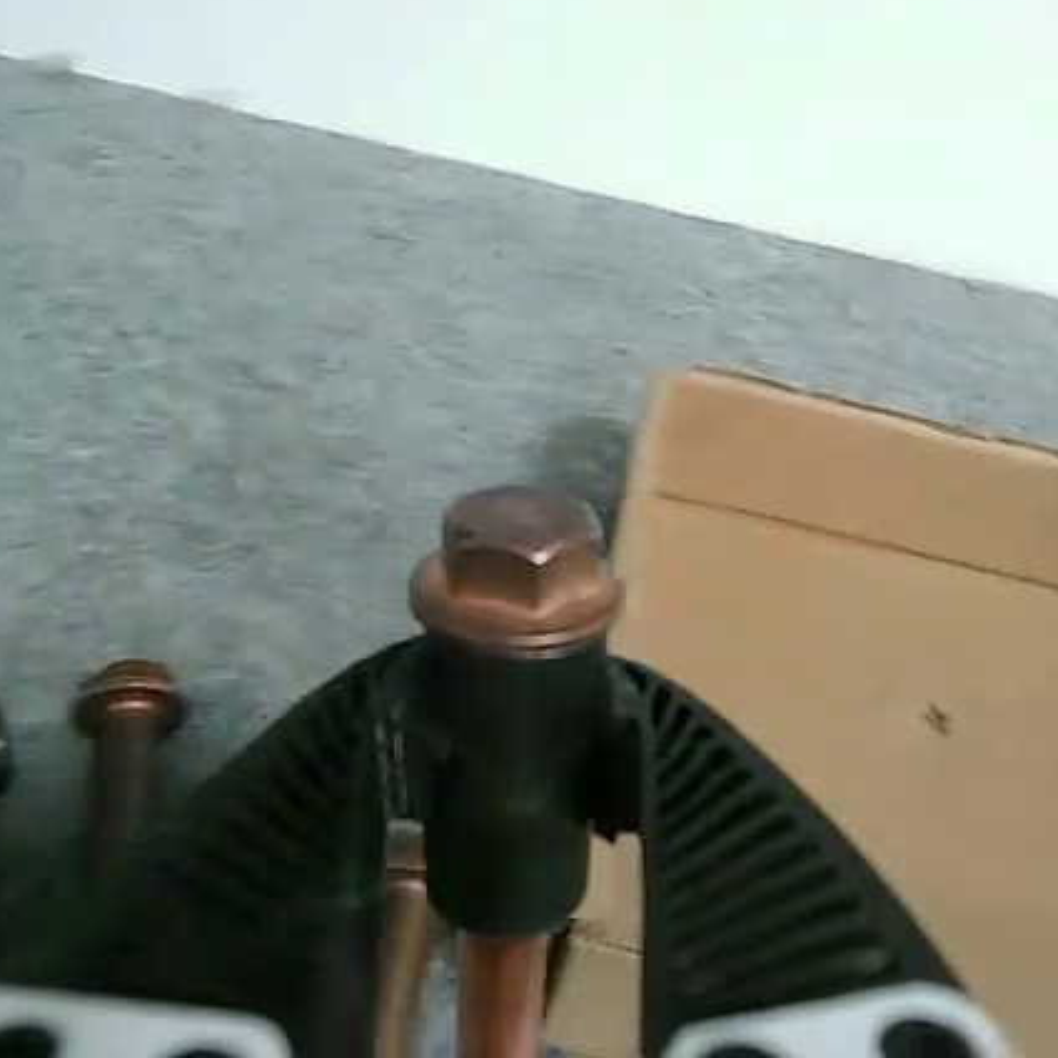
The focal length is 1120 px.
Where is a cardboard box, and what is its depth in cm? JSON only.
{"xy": [1026, 660], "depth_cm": 28.5}
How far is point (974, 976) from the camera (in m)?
0.215
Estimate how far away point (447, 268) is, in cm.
38.1
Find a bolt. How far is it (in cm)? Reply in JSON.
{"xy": [522, 585], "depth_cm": 10.5}
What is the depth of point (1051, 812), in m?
0.248
